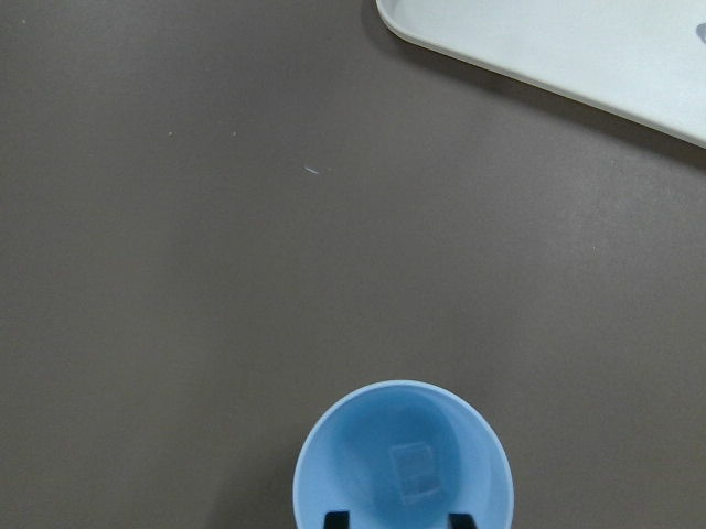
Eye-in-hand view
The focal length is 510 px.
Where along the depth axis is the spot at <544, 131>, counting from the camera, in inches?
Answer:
11.6 in.
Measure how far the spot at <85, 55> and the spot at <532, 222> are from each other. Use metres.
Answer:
0.286 m.
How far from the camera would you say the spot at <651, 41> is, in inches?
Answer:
12.0 in.
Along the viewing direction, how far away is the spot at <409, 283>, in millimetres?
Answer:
278 mm.
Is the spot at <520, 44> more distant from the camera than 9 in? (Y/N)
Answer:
Y.
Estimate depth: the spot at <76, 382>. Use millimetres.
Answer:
270 mm.
